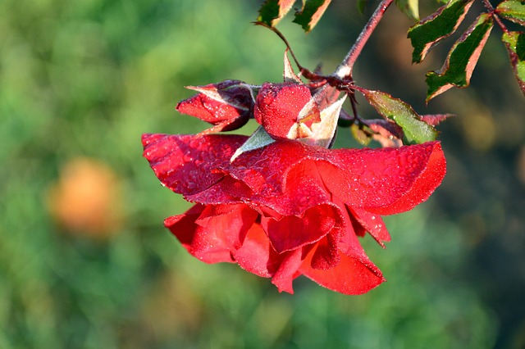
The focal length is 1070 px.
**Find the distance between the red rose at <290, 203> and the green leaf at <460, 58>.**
About 6.7 cm.

